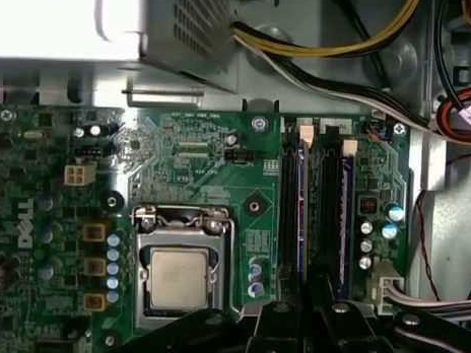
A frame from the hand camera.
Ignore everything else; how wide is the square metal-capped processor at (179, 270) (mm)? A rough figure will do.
about 31 mm
